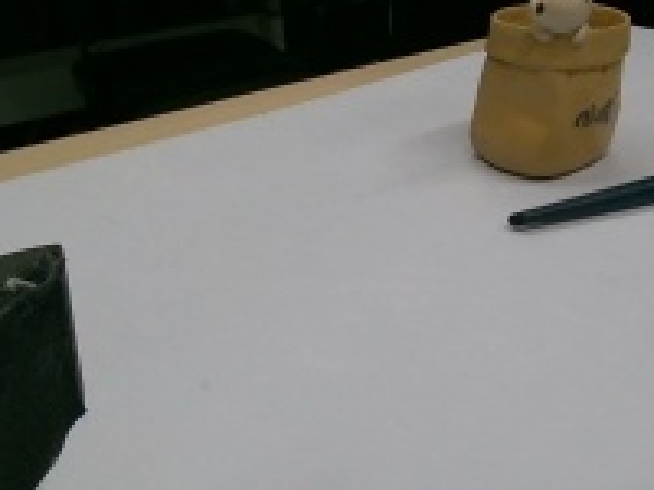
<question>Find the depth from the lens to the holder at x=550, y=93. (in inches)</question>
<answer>14.1 inches from the camera.</answer>
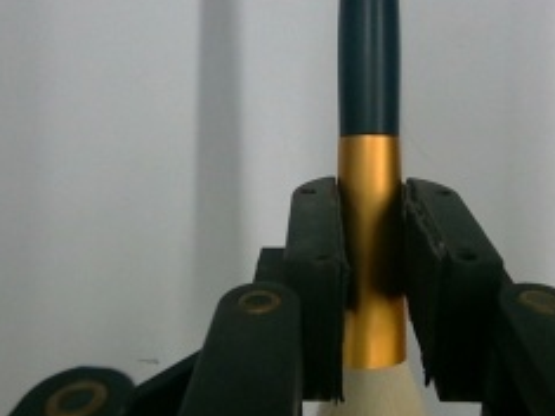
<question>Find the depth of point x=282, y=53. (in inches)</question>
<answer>6.7 inches from the camera.</answer>
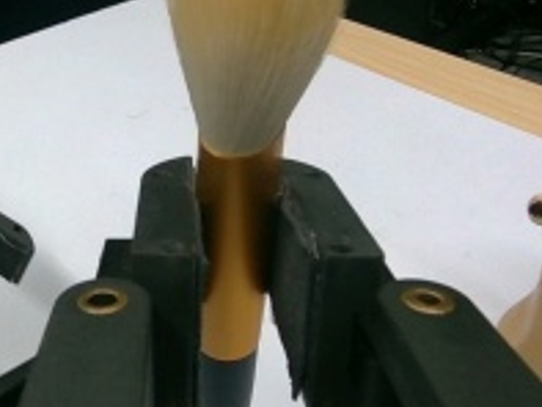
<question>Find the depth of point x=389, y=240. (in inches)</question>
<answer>12.8 inches from the camera.</answer>
